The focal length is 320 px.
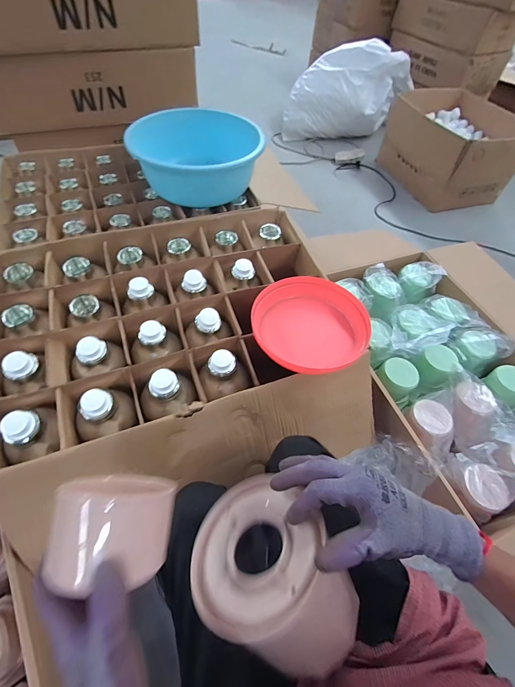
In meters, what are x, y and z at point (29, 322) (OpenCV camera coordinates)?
(-0.446, -0.041, 0.625)

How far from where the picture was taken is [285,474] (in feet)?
1.093

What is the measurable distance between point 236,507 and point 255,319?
1.230 ft

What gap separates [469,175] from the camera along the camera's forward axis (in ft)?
4.977

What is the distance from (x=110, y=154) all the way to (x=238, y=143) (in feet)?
1.402

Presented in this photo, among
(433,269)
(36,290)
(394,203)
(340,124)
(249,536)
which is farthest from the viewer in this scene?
(340,124)

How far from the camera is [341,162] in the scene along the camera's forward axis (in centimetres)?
184.5

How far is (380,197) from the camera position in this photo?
1690mm

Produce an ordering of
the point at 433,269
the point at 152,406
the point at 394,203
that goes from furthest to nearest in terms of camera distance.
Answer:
the point at 394,203 > the point at 433,269 > the point at 152,406

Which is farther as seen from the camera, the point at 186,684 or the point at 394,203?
the point at 394,203

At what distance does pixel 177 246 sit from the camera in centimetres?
76.2

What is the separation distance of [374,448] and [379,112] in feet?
7.123

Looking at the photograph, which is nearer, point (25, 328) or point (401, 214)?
point (25, 328)

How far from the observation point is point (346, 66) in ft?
6.241

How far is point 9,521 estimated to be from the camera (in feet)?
1.622

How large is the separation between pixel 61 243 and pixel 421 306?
37.31 inches

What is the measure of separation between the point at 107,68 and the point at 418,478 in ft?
4.688

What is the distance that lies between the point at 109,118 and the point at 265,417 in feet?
3.827

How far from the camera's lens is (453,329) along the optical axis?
869mm

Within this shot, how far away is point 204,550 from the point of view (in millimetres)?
332

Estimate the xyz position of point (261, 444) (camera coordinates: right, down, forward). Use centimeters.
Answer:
(0.7, 19.1, 60.3)

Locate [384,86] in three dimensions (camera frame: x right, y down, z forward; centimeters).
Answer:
(73.6, -149.2, 185.5)
